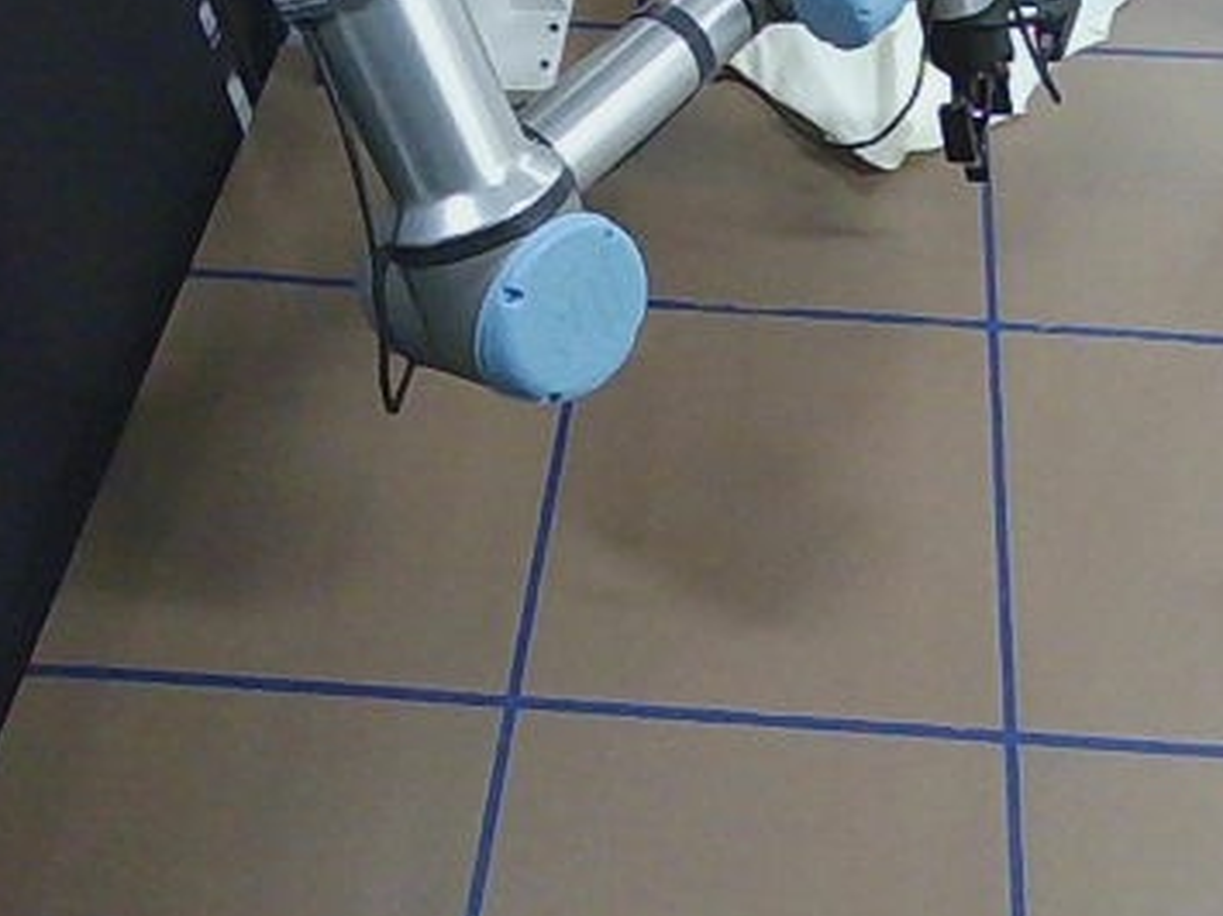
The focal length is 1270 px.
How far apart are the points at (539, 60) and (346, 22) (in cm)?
77.2
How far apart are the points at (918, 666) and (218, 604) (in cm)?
58.5
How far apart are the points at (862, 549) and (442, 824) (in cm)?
40.2
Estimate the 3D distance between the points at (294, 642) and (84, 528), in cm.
23.4
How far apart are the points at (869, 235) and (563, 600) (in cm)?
48.9
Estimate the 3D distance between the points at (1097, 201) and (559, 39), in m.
0.625
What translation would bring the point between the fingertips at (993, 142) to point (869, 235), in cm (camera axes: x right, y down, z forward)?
-10.9, 8.0, 9.5
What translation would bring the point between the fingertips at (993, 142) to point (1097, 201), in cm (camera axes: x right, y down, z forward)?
13.1, 4.2, 12.1
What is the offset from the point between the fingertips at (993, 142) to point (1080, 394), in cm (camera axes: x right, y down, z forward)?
7.7, 23.8, -1.8
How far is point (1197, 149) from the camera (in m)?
1.371
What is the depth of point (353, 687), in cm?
102.8
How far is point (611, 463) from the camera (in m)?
1.150
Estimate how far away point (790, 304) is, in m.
1.252
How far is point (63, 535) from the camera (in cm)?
113.8
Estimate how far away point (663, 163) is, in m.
1.350
